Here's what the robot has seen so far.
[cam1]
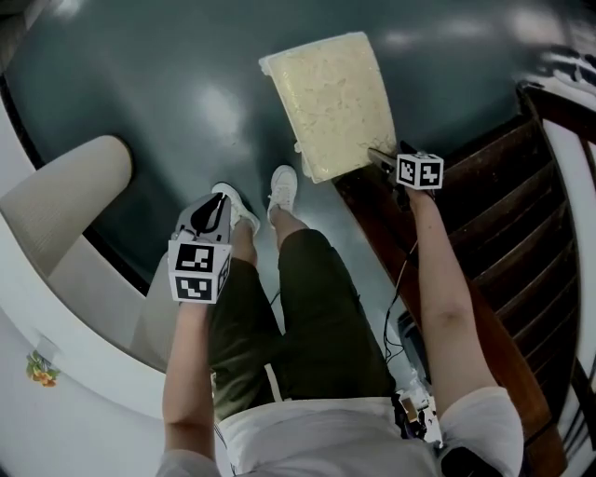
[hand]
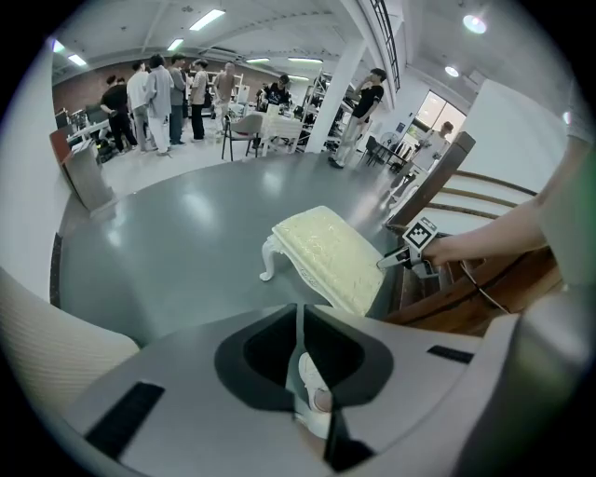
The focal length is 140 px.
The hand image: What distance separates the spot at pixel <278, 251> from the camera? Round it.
44 cm.

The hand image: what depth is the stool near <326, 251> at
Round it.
40 cm.

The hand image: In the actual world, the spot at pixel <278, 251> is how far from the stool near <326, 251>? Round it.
15 cm.

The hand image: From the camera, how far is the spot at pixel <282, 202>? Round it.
117 cm.

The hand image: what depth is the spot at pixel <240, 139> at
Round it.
172 cm.

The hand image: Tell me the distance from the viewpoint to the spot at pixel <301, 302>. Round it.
68 cm.

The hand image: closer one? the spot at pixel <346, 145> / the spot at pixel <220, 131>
The spot at pixel <346, 145>.

